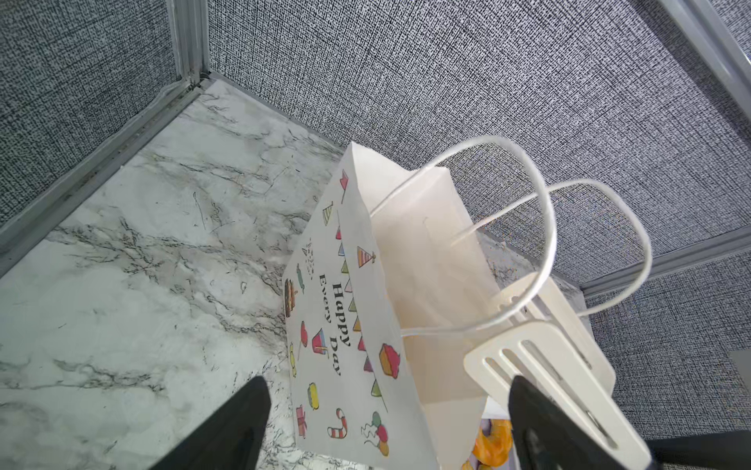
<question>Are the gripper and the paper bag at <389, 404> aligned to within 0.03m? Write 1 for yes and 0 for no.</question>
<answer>0</answer>
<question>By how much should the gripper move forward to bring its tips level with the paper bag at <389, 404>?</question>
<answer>0.038m</answer>
